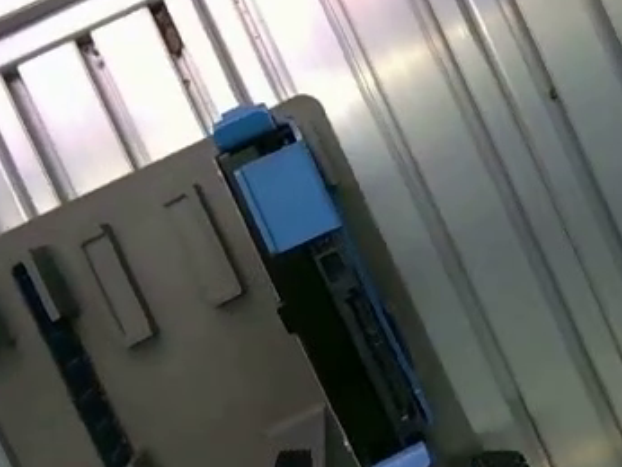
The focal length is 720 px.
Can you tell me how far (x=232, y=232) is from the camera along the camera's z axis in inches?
13.66

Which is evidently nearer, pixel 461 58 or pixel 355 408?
pixel 355 408

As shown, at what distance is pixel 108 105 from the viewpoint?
1.183 ft

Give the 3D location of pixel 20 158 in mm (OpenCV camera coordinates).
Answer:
(-144, -37, 360)

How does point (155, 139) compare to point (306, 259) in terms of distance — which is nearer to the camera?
point (306, 259)

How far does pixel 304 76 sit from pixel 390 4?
56mm

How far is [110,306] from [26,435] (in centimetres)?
8.0

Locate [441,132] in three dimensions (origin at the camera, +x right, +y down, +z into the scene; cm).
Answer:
(6.5, -5.1, 35.4)

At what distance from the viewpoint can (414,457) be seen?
19.5cm

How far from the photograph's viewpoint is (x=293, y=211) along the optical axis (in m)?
0.196

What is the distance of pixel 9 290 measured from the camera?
1.161 ft

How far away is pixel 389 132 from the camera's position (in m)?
0.357

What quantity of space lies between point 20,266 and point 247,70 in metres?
0.141

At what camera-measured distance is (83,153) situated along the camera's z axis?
359 millimetres

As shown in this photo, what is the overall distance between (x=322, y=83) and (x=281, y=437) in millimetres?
175

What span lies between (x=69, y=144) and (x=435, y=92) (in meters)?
0.184

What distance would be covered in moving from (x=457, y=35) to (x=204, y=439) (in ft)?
0.775

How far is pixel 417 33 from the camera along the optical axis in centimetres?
35.2

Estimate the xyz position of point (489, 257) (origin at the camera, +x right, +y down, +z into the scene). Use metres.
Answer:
(0.090, 0.012, 0.356)

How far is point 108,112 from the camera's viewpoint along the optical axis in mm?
360
